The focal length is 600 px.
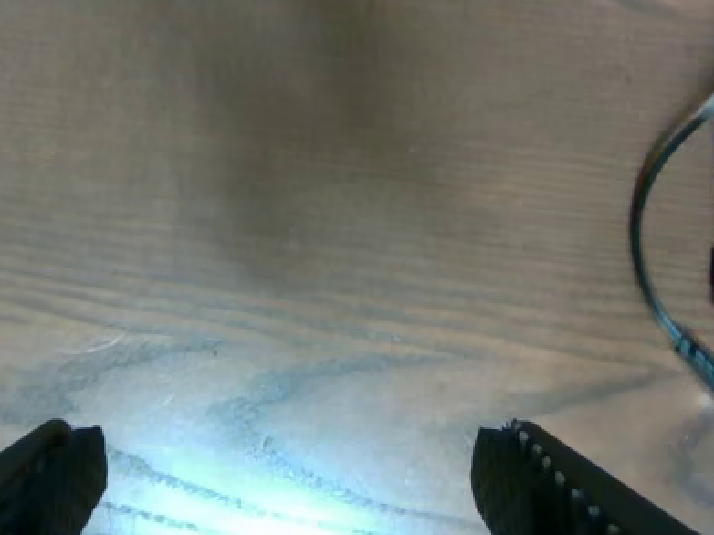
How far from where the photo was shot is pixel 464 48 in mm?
299

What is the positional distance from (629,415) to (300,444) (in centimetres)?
15.9

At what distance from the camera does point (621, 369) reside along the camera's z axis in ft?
1.00

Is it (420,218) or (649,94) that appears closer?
(420,218)

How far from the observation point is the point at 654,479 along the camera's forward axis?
0.995 ft

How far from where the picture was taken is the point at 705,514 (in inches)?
12.06

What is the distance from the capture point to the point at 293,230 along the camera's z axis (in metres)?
0.28

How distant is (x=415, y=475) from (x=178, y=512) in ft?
0.37

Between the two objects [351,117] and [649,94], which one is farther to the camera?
[649,94]

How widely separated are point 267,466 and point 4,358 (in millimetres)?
132

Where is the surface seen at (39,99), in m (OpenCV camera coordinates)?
(-0.152, -0.080, 0.266)

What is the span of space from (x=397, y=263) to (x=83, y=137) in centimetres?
16.2

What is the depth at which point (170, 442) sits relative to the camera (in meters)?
0.27

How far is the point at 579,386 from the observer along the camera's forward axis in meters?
0.30

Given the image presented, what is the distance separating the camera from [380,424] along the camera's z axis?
285 millimetres

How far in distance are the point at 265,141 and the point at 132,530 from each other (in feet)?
0.63

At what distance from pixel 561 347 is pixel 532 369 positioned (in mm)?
18

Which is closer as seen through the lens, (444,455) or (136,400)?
(136,400)

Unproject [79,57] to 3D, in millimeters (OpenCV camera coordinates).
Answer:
(-134, -101, 270)

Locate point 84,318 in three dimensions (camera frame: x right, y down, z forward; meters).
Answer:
(-0.127, 0.024, 0.265)

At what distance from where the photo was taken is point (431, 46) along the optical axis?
0.30 meters
